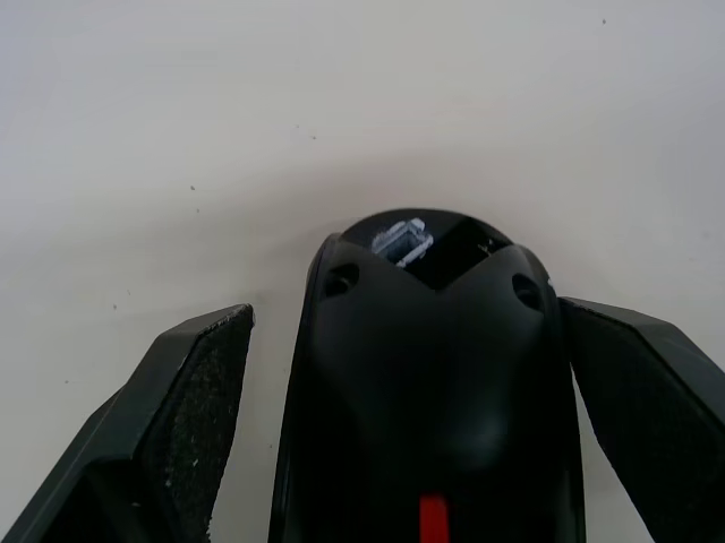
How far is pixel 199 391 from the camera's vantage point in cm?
7.1

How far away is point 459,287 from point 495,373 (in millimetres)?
19

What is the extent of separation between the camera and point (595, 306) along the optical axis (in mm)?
91

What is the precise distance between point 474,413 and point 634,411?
2.6 cm

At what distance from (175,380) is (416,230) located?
66mm

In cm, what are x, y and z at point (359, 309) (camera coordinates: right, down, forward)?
(-0.1, 0.7, 8.9)

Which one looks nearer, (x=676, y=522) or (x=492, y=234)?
(x=676, y=522)

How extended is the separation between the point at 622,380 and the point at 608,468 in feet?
0.123

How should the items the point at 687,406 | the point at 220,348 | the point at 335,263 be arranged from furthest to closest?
the point at 335,263, the point at 220,348, the point at 687,406

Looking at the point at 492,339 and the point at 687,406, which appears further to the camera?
the point at 492,339

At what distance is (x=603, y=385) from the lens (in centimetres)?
8.3

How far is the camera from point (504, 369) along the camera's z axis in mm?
80

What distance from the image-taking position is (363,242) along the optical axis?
0.342ft

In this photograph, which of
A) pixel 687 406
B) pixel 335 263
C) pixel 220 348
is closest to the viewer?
pixel 687 406

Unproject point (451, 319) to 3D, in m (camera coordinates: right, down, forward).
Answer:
(0.016, 0.009, 0.085)

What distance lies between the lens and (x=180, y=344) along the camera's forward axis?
0.237ft

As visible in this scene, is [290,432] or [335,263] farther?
[335,263]

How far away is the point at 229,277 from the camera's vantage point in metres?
0.127

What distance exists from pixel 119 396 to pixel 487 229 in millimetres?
90

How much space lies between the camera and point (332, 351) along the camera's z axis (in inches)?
3.23

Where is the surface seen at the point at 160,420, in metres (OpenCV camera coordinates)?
(-0.028, 0.020, 0.060)

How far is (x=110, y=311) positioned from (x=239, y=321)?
55 mm

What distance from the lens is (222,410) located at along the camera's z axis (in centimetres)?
8.1
